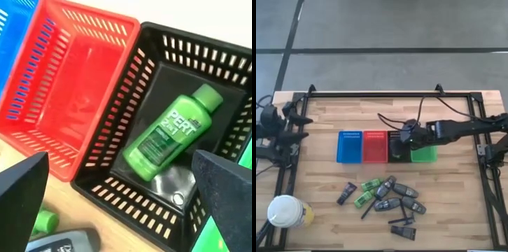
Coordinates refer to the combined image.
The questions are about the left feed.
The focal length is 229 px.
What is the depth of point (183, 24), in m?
0.225
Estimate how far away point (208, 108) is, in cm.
19.1
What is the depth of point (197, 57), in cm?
19.0
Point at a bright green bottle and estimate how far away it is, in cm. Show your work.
Pixel: (175, 131)
Edge pixels: (133, 170), (215, 91)
Size in the image = √((215 − 133)² + (170 − 91)²) = 114 px
Actual size ≈ 9.7 cm
Distance = focal length × actual size ÷ size in the image = 229 × 9.7 ÷ 114 = 19.5 cm
